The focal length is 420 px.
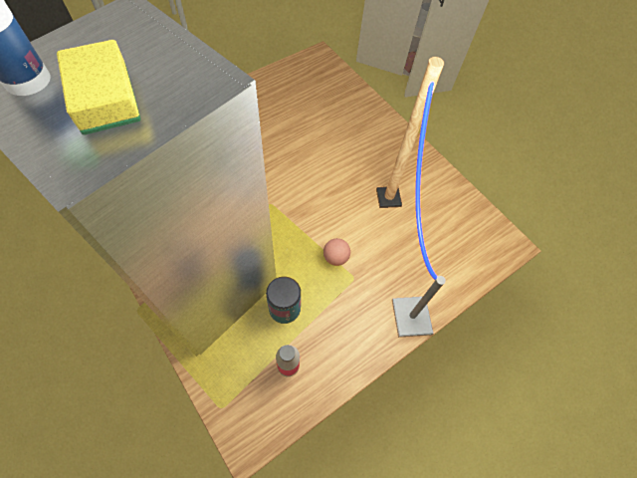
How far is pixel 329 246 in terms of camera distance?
988 millimetres

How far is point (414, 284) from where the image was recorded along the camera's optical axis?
3.344 ft

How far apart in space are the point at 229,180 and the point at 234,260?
21.1cm

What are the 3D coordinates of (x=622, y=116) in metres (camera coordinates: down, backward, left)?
(-0.686, -2.335, -1.696)

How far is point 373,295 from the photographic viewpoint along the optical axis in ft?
3.284

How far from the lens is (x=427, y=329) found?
3.125ft

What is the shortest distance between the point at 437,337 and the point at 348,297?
33.54 inches

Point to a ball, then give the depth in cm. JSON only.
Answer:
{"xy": [336, 252], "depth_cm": 97.9}

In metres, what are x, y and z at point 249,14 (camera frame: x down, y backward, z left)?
(-1.393, -2.598, 0.429)

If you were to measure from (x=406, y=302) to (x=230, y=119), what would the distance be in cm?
65.2

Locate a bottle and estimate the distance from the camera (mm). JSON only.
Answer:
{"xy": [288, 360], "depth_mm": 804}

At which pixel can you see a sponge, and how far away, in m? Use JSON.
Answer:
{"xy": [97, 87], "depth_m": 0.413}

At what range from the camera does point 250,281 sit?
2.821ft

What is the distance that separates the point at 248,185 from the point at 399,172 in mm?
507

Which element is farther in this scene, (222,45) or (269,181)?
(222,45)

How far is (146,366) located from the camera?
5.215ft

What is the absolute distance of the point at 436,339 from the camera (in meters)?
1.692

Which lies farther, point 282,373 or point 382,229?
point 382,229

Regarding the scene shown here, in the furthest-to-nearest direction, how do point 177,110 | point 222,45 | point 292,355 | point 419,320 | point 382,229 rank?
point 222,45
point 382,229
point 419,320
point 292,355
point 177,110

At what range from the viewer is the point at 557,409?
158.6cm

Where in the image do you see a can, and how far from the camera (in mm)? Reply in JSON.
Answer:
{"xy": [284, 299], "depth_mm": 870}
